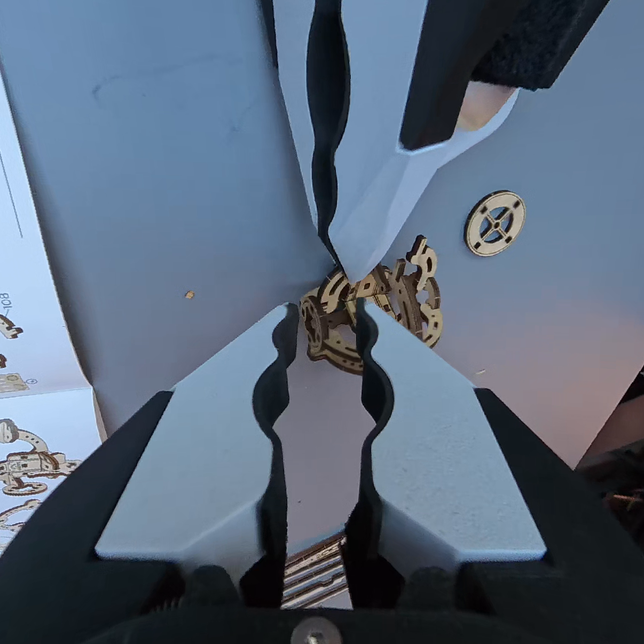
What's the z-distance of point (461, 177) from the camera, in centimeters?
18.2 centimeters
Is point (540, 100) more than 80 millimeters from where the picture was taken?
yes
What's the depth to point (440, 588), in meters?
0.056 meters
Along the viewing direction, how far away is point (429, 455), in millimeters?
77 millimeters
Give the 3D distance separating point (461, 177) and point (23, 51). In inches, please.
6.0 inches
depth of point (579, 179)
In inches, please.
7.9 inches
